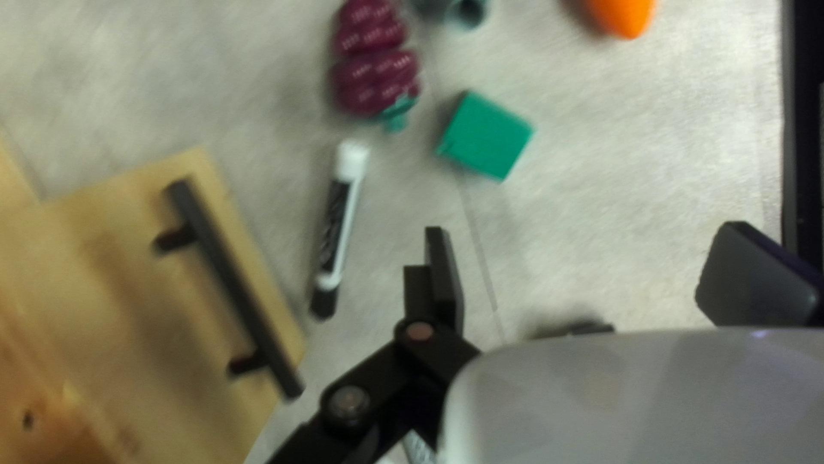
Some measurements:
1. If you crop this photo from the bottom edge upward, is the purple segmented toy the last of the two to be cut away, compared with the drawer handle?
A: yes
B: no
A
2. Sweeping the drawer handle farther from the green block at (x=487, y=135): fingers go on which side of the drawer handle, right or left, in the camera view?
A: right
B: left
A
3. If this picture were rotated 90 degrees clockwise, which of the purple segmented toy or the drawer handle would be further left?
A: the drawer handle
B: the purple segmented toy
A
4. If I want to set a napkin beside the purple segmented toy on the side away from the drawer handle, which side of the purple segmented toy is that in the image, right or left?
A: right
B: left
A
